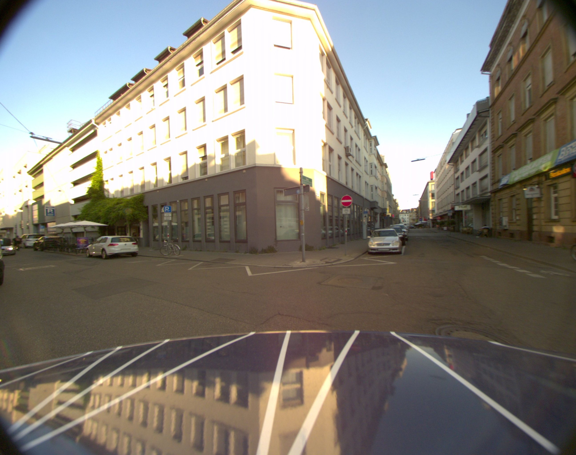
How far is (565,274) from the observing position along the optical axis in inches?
262

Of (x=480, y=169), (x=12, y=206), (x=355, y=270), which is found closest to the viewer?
(x=355, y=270)

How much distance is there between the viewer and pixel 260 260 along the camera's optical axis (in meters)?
10.3

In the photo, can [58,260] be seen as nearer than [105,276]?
No

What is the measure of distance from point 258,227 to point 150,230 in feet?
40.4

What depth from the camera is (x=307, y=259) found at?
10365 millimetres

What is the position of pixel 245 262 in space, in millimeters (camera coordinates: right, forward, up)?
(-2208, 10115, -1660)

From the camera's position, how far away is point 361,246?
1583cm

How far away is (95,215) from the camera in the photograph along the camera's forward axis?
2025 centimetres

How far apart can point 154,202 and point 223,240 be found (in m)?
8.82

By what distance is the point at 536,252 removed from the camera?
35.0 ft

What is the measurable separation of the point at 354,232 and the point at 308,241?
10.5 m

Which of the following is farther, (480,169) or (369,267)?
(480,169)

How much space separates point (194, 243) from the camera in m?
14.9

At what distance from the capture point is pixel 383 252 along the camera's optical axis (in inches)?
416

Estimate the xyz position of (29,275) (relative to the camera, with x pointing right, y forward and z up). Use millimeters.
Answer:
(-11439, 8928, -2030)

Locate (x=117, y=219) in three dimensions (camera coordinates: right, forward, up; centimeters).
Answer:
(-1596, 1877, 95)

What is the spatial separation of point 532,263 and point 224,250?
15254 mm

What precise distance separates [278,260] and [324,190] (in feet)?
21.0

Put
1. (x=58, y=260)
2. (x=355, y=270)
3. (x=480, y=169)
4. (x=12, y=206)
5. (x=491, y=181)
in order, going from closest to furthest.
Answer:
1. (x=355, y=270)
2. (x=58, y=260)
3. (x=491, y=181)
4. (x=480, y=169)
5. (x=12, y=206)

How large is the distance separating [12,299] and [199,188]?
9.98 meters

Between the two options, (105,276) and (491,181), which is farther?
(491,181)

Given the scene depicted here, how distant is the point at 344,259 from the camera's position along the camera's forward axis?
10327mm
